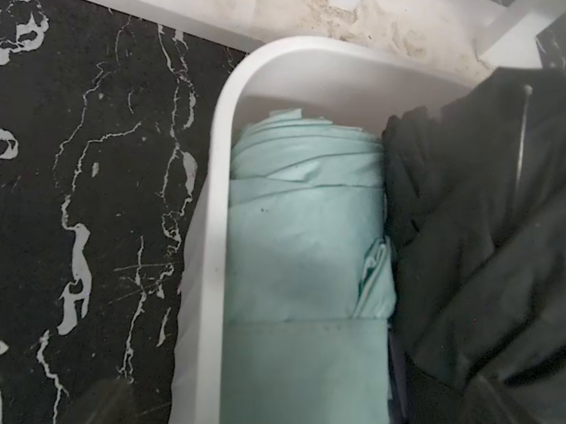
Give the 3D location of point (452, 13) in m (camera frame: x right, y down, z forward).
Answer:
(0.164, -0.180, 0.414)

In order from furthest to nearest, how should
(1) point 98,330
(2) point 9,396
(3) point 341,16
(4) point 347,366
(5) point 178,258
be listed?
(3) point 341,16 → (5) point 178,258 → (1) point 98,330 → (2) point 9,396 → (4) point 347,366

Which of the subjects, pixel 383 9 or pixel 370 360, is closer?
pixel 370 360

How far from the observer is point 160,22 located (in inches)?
12.11

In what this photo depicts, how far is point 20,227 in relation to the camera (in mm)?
243

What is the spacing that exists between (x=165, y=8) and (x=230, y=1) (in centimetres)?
4.8

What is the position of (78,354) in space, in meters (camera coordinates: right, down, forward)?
(-0.098, 0.062, 0.237)

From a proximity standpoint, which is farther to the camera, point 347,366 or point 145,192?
point 145,192

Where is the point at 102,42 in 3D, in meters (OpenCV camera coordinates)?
(-0.116, -0.103, 0.289)

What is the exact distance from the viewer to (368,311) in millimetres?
143

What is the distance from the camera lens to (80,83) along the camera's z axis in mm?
276

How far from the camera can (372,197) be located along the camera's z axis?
15.4cm

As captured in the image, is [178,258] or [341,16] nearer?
[178,258]

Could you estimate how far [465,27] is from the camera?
416 mm

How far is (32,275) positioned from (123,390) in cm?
16.5

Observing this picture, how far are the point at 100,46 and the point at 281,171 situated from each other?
0.205 m

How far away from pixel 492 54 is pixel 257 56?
32.6cm

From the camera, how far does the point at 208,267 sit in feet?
0.426

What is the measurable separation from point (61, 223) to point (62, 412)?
8.4cm

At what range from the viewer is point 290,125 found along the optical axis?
0.149 meters

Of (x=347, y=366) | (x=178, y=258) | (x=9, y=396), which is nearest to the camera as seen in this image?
(x=347, y=366)

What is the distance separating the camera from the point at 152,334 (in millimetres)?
252

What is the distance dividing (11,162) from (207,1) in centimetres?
15.8
